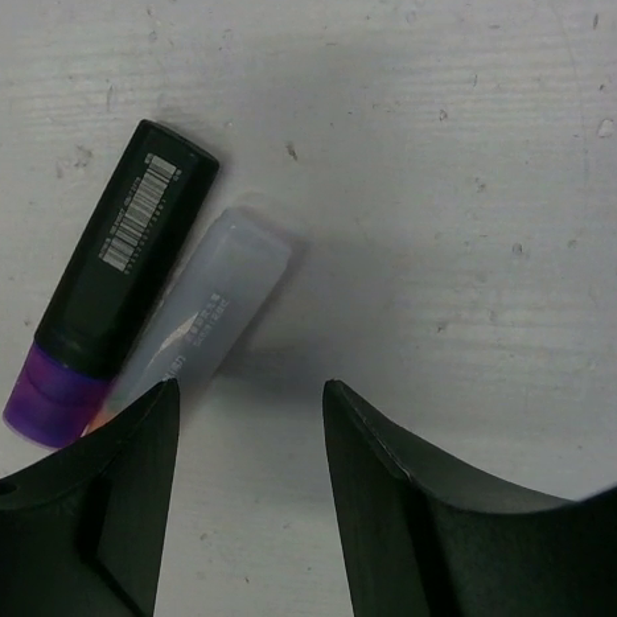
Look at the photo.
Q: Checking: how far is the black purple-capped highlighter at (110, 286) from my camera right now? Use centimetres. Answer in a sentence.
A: From the lens, the black purple-capped highlighter at (110, 286) is about 14.4 centimetres away.
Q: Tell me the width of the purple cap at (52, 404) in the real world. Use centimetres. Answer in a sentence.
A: Edge to edge, the purple cap at (52, 404) spans 2.5 centimetres.
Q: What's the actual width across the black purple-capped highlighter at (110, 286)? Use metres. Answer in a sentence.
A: The span of the black purple-capped highlighter at (110, 286) from edge to edge is 0.026 metres.
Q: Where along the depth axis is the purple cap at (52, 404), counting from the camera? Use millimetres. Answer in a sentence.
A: Along the camera's viewing axis, the purple cap at (52, 404) is 159 millimetres out.
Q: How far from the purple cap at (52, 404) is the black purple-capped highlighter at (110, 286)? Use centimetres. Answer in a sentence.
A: The black purple-capped highlighter at (110, 286) and the purple cap at (52, 404) are 4.5 centimetres apart.
